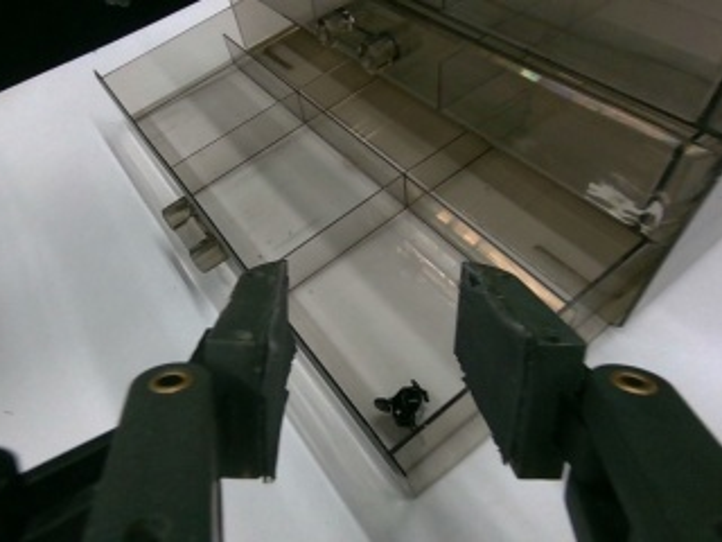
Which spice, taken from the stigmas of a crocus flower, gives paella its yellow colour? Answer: Saffron
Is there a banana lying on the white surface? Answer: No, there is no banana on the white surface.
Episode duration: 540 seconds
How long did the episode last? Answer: 540 seconds
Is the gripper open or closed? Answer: The gripper is open, with a gap between its two fingers.
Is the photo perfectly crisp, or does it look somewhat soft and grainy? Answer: It looks somewhat soft and grainy.
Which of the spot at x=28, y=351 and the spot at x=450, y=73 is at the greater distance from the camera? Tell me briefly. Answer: The spot at x=28, y=351 is further away.
